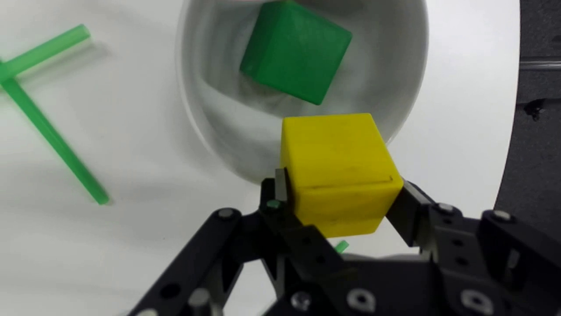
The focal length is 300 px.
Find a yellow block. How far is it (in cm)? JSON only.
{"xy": [342, 173], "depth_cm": 14.3}
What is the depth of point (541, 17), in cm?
132.8
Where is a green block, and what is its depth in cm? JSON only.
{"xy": [302, 52], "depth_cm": 18.4}
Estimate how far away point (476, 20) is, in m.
0.294
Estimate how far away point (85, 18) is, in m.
0.191
